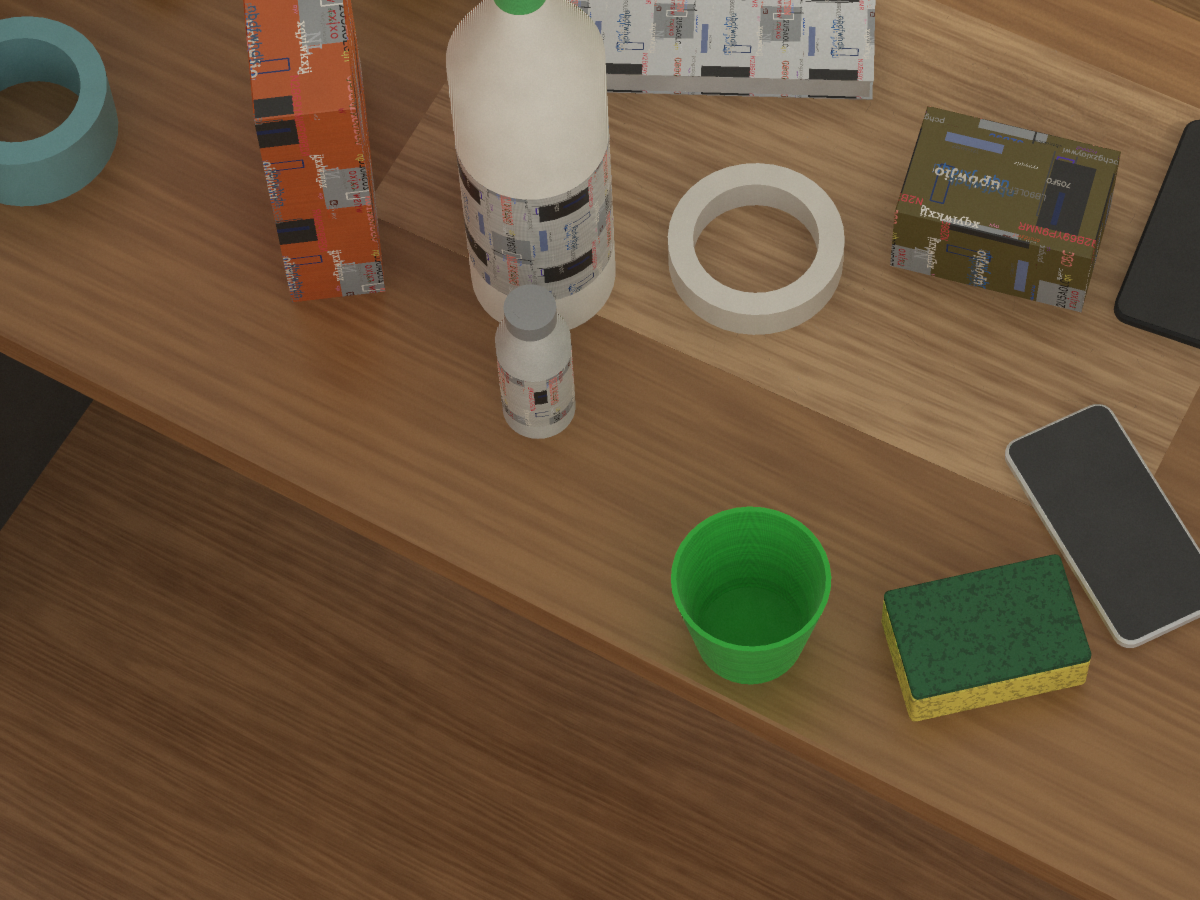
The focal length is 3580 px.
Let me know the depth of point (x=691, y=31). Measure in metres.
around 2.2 m
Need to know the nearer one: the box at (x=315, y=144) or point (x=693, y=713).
the box at (x=315, y=144)
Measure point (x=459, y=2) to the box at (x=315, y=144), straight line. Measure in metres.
around 0.3 m
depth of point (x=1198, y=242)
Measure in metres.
around 2.2 m
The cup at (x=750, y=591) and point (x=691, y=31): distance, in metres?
around 0.4 m
